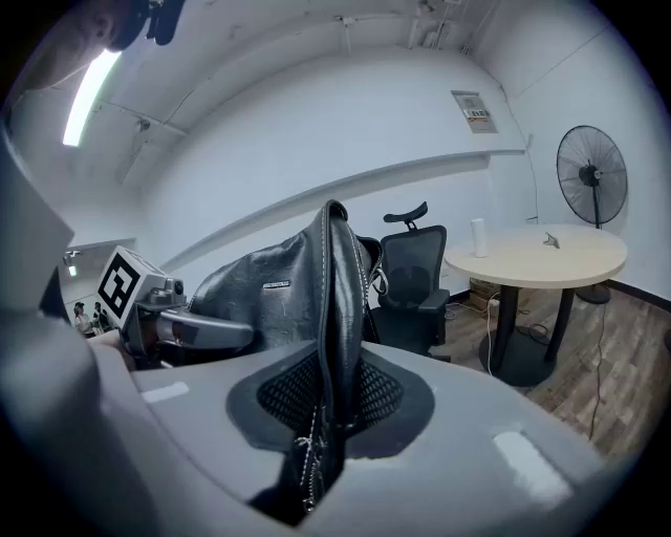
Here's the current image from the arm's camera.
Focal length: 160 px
Need depth of the spot at (325, 259) from the camera.
a. 21.2 cm
b. 10.5 cm
c. 5.2 cm
=> b. 10.5 cm
Can you tell if the spot at (284, 162) is closer to the camera than the chair at (410, 282)?
a. Yes
b. No
=> b. No
Range to the spot at (351, 150)?
a. 113.5 cm
b. 204.1 cm
=> a. 113.5 cm
Need to know the nearer one: the spot at (293, 125) or the spot at (343, 342).
a. the spot at (343, 342)
b. the spot at (293, 125)
=> a. the spot at (343, 342)
I want to know how far the spot at (349, 155) is from the camera.
a. 239.4 cm
b. 114.7 cm
c. 499.8 cm
d. 1043.5 cm
=> b. 114.7 cm
what depth is the spot at (233, 152) at
a. 124.2 cm
b. 34.1 cm
c. 80.7 cm
d. 52.5 cm
=> a. 124.2 cm
Straight-line distance, the spot at (343, 342) to the chair at (410, 282)?
a. 100.7 cm
b. 66.6 cm
c. 44.0 cm
=> a. 100.7 cm
